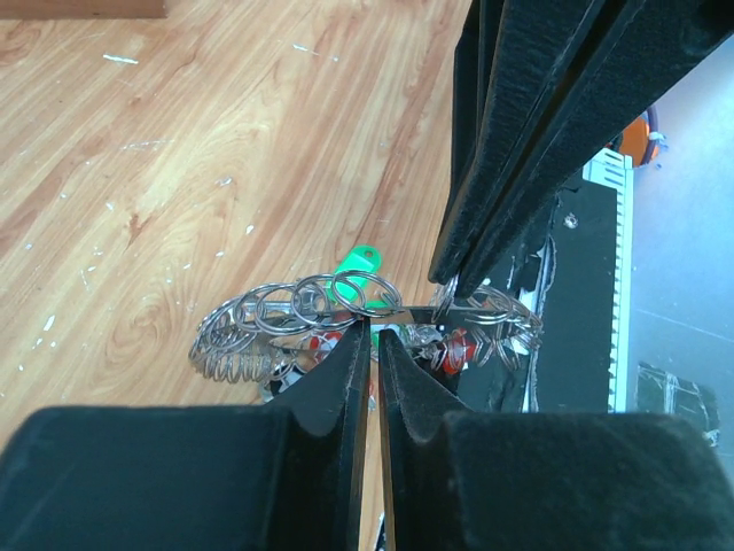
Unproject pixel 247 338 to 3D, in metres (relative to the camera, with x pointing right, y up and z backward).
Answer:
(-0.044, -0.020, -0.155)

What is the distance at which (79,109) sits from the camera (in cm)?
31.8

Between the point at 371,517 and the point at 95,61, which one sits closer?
the point at 371,517

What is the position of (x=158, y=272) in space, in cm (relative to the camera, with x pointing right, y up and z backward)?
(-13.2, 0.4, -27.3)

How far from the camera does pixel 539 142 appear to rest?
0.311 ft

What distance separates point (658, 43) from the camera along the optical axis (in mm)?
79

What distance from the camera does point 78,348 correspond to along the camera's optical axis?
0.804ft

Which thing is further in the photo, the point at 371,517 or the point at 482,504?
the point at 371,517

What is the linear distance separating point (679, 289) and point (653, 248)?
0.122ft

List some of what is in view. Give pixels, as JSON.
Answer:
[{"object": "keyring", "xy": [307, 305]}]

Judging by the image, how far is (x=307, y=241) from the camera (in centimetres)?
30.1

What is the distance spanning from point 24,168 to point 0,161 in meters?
0.015

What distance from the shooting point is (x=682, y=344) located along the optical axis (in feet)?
1.029

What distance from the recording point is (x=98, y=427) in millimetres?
34

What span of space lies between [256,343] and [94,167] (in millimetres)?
226

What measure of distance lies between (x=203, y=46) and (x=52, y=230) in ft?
0.647

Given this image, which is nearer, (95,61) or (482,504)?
(482,504)

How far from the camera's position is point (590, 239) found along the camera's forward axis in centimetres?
34.1
